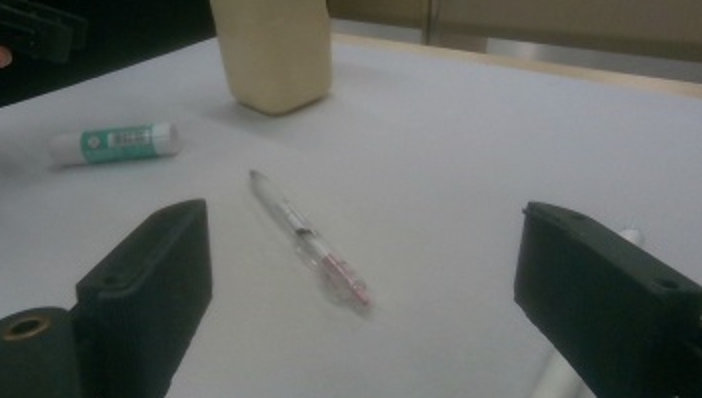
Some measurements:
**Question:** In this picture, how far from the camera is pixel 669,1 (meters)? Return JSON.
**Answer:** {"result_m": 1.387}

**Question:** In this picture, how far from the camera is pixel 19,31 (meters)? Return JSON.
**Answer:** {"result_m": 0.257}

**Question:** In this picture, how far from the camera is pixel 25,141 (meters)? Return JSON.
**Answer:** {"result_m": 0.381}

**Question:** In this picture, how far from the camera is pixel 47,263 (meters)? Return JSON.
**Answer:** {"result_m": 0.245}

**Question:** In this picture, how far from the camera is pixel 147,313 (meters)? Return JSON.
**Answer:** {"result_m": 0.067}

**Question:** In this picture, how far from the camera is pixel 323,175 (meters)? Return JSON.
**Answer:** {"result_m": 0.310}

